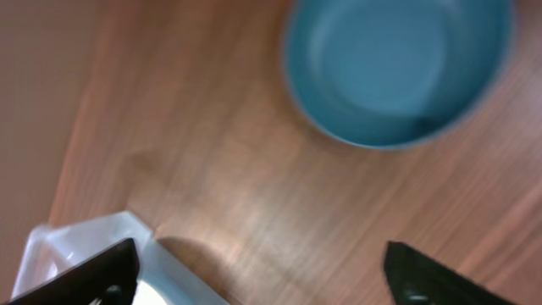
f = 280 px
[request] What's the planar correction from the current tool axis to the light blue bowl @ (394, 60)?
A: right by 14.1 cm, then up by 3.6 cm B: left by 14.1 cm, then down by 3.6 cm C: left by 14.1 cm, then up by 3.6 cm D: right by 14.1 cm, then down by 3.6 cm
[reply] A
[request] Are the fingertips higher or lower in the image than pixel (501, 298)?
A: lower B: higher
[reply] B
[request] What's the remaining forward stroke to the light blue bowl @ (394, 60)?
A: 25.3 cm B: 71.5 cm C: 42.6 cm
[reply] A
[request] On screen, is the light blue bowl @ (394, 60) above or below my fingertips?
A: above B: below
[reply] A
